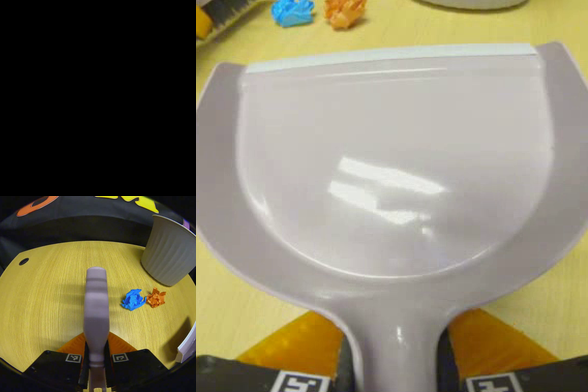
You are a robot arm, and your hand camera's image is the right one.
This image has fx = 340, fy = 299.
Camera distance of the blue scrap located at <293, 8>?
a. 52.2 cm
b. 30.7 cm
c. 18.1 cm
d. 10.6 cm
b.
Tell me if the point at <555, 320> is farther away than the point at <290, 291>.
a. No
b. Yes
b.
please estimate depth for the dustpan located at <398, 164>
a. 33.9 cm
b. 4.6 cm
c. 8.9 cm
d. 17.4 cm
d.
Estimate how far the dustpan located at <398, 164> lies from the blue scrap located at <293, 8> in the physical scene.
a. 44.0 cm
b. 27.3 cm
b.
